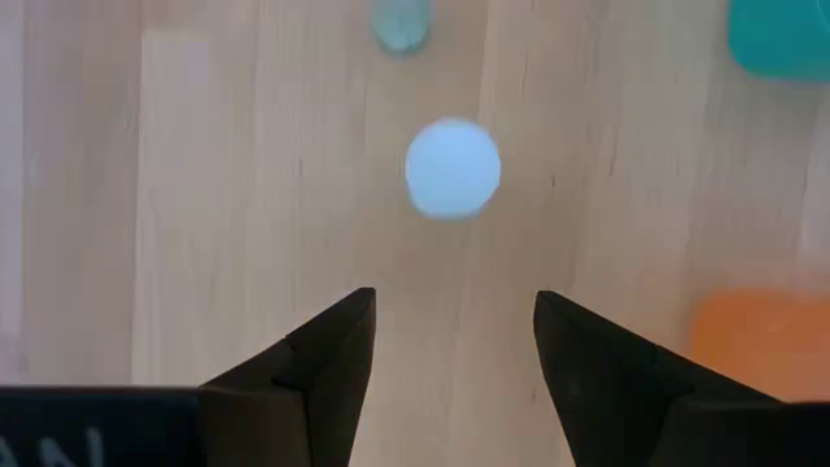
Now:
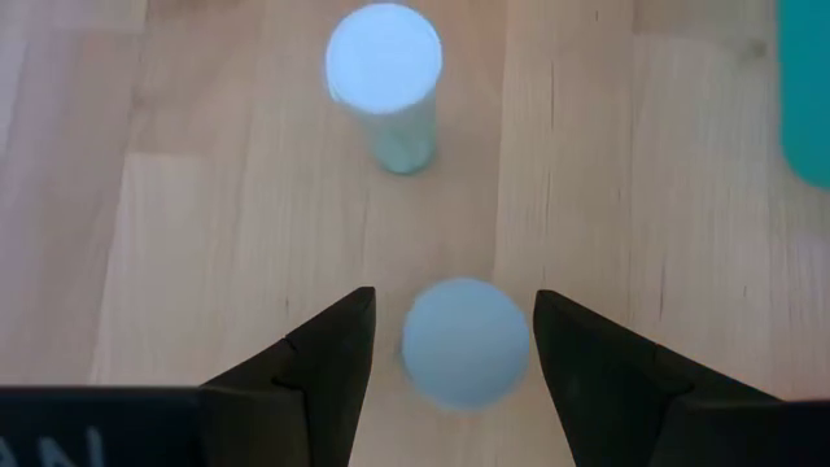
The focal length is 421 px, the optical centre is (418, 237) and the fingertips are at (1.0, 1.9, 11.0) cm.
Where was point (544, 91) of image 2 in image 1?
out of view
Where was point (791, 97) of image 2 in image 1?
out of view
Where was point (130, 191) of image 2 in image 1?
[151, 67]
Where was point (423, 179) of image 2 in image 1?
[417, 58]
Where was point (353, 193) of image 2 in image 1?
[356, 69]
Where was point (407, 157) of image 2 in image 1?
[405, 33]
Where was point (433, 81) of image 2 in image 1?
out of view
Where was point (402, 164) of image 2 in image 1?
[400, 40]
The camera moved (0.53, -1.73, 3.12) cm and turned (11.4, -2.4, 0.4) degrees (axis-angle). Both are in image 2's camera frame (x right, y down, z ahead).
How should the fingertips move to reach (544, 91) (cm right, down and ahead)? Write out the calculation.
Match in image 1: out of view, so can't triangulate
Depth by eye ≈ 15.8 cm
Right of the camera = (x - centre x) * depth / focal length = (544 - 418) * 15.8 / 421 = 4.7 cm
Down from the camera = (y - centre y) * depth / focal length = (91 - 237) * 15.8 / 421 = -5.5 cm
Offset = (right, down, depth) - fingertips = (4.7, -5.5, 15.8) - (1.0, 1.9, 11.0) = (3.7, -7.4, 4.8) cm
Between the fingers? no
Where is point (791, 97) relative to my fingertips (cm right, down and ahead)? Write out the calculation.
Match in image 1: out of view, so can't triangulate
Depth by eye ≈ 14.6 cm
Right of the camera ≈ 13.1 cm
Down from the camera ≈ -4.9 cm
Offset = (right, down, depth) - fingertips = (13.1, -4.9, 14.6) - (1.0, 1.9, 11.0) = (12.1, -6.8, 3.6) cm
Between the fingers? no
